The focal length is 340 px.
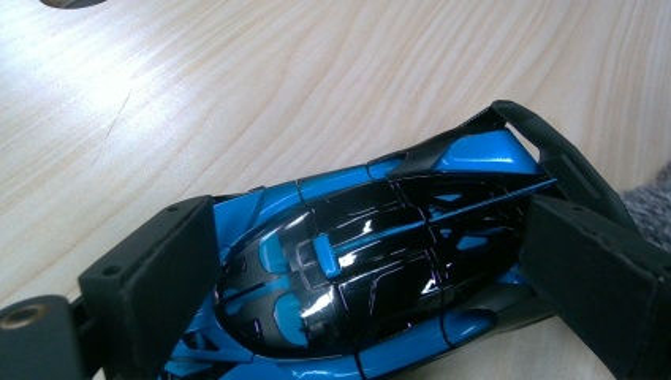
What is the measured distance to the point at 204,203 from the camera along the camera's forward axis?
8.4cm

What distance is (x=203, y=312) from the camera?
83 mm

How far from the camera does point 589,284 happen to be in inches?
2.62

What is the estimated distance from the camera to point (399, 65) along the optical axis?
18.0 cm

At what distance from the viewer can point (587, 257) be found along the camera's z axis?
6.6 centimetres

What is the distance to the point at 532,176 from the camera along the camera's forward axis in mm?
110

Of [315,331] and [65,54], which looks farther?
[65,54]

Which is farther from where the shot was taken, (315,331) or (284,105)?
(284,105)

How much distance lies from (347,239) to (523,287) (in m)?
0.05

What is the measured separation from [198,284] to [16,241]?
0.313ft

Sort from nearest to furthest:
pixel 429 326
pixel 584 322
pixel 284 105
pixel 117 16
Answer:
pixel 584 322 < pixel 429 326 < pixel 284 105 < pixel 117 16

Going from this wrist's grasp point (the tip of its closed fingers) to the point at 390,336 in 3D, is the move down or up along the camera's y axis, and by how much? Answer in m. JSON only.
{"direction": "down", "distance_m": 0.030}

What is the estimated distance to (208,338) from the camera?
0.271ft

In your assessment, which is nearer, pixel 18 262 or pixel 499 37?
pixel 18 262

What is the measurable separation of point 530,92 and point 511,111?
0.07m

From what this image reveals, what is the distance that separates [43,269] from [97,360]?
9.0cm

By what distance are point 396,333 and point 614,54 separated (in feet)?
0.68

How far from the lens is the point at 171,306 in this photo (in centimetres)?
6.7

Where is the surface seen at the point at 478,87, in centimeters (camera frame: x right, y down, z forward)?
(7.2, -5.2, 17.3)

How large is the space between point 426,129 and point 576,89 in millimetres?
88

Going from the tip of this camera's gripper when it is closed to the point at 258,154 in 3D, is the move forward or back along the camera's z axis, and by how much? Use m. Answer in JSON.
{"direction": "forward", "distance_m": 0.034}

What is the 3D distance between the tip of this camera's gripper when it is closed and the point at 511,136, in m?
0.06

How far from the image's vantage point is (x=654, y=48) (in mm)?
195

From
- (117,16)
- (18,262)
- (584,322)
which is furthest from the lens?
(117,16)

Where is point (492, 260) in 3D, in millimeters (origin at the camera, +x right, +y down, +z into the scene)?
(44, 20, 96)

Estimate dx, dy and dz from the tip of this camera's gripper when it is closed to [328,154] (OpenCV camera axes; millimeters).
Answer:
(-13, -23, 35)

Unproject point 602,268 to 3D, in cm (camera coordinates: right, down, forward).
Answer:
(5.0, 1.4, 6.3)
